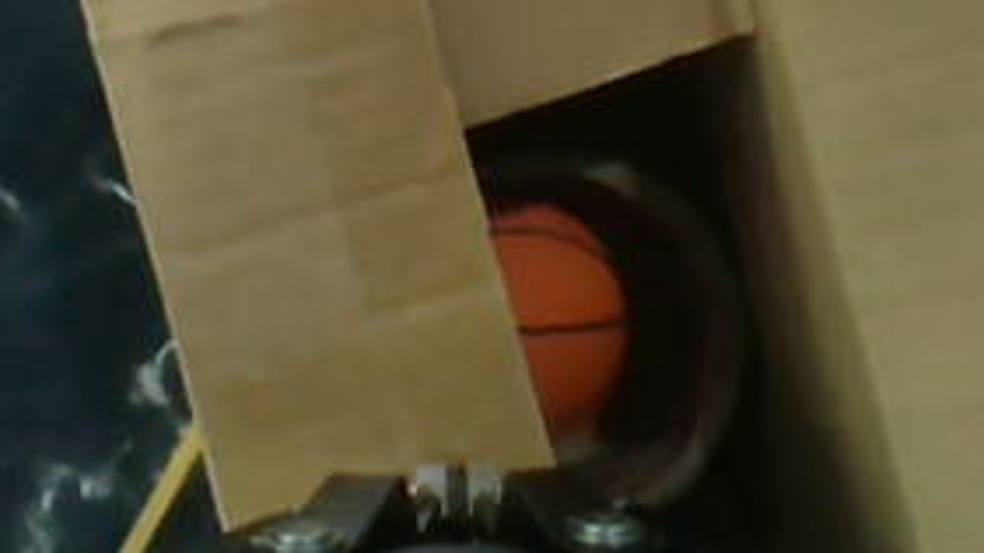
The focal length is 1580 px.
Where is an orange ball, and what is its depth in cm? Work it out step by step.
Position in the image: (555, 264)
Edges: (539, 208), (598, 409)
Size in the image = √((598 - 539)² + (409 - 208)²) = 209 px
Physical size ≈ 4.7 cm
Distance from the camera = focal length · physical size / size in the image = 1580 · 4.7 / 209 = 35.5 cm
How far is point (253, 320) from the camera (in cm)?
25.2
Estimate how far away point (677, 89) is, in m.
0.357
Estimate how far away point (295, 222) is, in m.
0.252
